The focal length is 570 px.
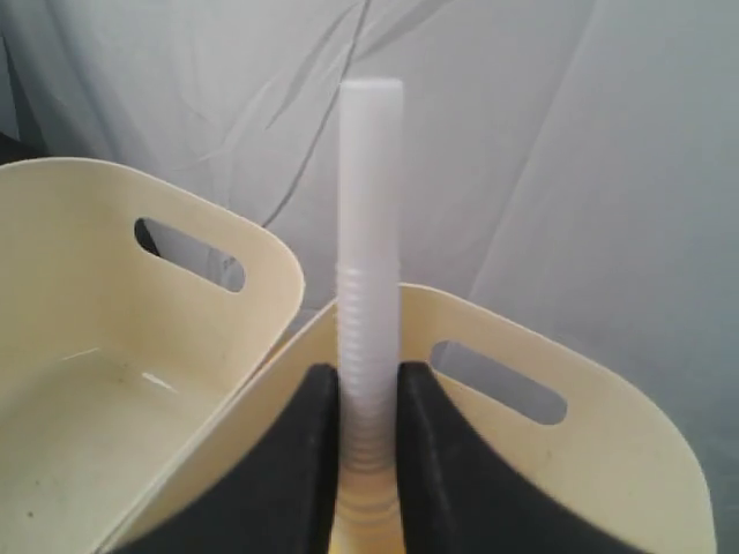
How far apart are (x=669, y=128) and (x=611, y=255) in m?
0.094

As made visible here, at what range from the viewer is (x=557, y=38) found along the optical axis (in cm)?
34.3

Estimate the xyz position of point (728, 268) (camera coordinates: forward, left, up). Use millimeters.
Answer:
(363, -227, -10)

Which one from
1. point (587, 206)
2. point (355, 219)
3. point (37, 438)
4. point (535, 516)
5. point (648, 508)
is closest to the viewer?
point (535, 516)

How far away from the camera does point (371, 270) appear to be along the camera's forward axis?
0.100 m

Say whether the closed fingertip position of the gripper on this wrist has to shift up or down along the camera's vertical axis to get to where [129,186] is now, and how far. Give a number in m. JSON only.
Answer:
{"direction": "up", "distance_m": 0.070}

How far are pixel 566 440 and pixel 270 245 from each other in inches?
7.18

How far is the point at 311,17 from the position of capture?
41.5cm

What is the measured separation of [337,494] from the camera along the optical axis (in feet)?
0.371

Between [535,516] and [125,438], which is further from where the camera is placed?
[125,438]

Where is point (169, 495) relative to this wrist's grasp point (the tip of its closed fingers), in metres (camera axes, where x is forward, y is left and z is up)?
(0.061, 0.062, -0.045)

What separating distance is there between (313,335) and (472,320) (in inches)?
3.37

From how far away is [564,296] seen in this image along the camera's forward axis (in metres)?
0.427

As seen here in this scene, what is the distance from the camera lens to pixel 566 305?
430mm

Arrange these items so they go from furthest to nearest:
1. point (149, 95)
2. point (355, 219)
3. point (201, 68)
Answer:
1. point (149, 95)
2. point (201, 68)
3. point (355, 219)

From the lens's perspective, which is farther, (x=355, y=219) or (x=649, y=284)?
(x=649, y=284)

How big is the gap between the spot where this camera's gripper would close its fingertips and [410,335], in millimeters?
190

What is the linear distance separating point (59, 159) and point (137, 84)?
270mm

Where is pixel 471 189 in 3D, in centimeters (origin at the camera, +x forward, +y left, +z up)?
(41.9, -7.7, 4.7)

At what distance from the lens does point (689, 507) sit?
22.4 cm

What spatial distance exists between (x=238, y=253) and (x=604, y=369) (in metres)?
0.197

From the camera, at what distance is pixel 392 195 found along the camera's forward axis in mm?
98

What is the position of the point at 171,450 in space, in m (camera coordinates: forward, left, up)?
(0.344, 0.118, -0.119)

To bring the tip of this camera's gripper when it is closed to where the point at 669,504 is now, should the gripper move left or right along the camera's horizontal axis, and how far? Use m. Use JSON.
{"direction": "right", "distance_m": 0.124}

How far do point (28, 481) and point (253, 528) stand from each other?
316 mm

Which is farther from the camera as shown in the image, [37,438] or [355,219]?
[37,438]

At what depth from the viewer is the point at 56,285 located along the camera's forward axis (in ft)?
1.128
